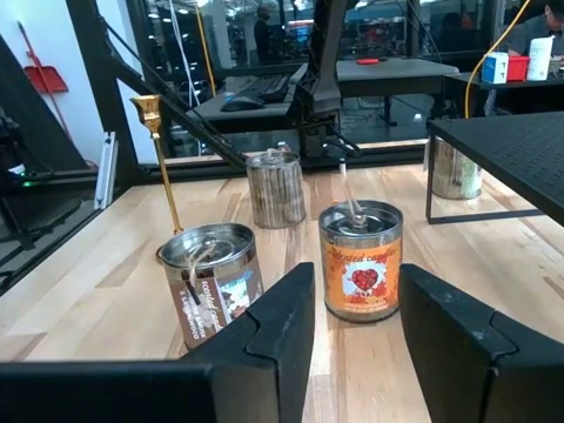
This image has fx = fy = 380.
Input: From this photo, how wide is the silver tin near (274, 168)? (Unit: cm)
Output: approximately 7.1 centimeters
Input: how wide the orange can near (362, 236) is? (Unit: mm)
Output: approximately 70 millimeters
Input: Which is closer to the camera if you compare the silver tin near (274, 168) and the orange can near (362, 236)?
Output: the orange can
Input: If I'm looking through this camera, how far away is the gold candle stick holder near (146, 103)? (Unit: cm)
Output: approximately 40.5 centimeters
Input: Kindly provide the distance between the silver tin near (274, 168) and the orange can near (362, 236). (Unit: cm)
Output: approximately 23.7 centimeters
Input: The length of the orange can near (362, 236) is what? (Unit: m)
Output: approximately 0.111 meters
